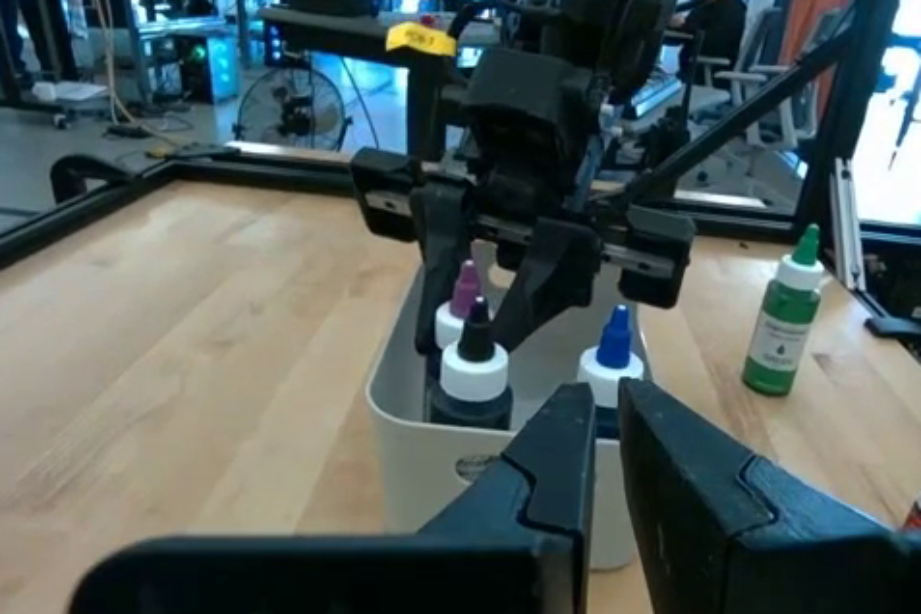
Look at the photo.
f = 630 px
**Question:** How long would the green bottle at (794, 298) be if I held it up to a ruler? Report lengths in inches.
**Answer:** roughly 4.8 in

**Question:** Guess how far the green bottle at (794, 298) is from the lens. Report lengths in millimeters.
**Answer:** roughly 409 mm

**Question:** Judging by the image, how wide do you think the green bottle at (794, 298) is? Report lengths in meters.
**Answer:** roughly 0.033 m

